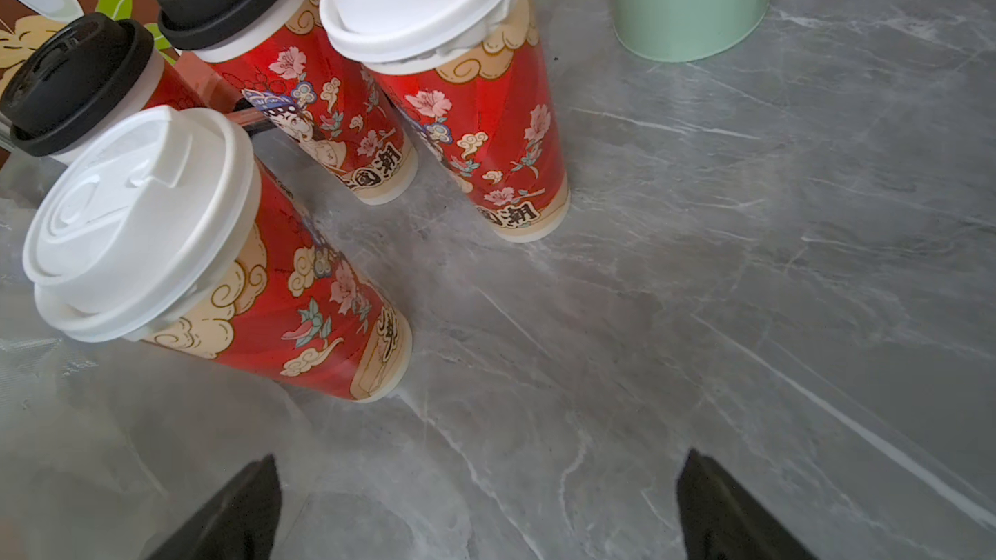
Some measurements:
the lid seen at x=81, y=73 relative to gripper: left by 19.7 cm, up by 4.6 cm, forward by 17.6 cm
